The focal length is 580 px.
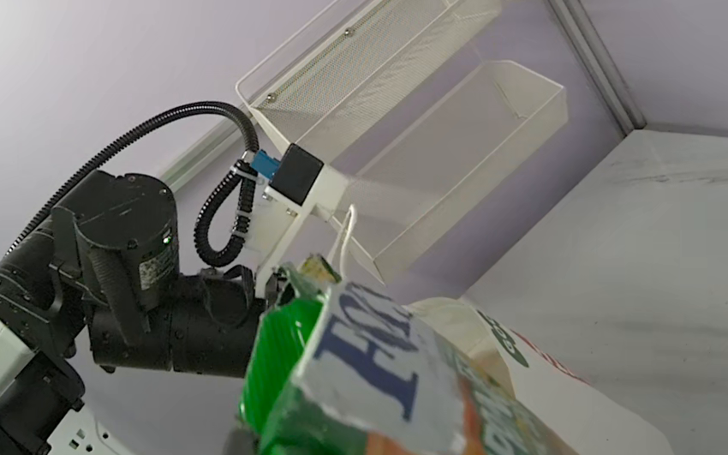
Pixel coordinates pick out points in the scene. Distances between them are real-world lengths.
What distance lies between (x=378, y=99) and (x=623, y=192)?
38.4 centimetres

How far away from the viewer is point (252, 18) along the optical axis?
2.469 feet

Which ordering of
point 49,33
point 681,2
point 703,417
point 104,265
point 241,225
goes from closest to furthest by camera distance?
1. point 104,265
2. point 241,225
3. point 703,417
4. point 49,33
5. point 681,2

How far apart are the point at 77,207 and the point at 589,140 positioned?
2.834ft

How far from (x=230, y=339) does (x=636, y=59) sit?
0.792 meters

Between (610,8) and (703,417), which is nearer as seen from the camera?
(703,417)

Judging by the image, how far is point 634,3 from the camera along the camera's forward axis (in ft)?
2.752

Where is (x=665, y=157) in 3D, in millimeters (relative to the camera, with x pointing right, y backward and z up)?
(405, -880, 99)

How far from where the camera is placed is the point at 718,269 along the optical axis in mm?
704

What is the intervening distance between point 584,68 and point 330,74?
1.412 ft

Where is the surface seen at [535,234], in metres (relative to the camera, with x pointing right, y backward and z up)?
(0.243, -0.925, -0.001)

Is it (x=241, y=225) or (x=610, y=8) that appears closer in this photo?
(x=241, y=225)

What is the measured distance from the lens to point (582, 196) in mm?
922

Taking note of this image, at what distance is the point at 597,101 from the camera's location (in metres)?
0.989

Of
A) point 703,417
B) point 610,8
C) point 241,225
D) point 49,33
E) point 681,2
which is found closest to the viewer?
point 241,225

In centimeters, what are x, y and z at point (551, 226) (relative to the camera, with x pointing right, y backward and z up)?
(26.4, -91.6, 1.0)

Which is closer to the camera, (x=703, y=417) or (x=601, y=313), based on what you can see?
(x=703, y=417)

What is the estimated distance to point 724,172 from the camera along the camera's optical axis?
80.1 centimetres

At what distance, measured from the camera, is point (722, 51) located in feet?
2.590

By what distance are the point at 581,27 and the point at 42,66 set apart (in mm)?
798

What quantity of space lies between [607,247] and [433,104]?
281 mm

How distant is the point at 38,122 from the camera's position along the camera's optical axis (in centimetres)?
68.6

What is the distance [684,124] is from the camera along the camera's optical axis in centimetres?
93.5
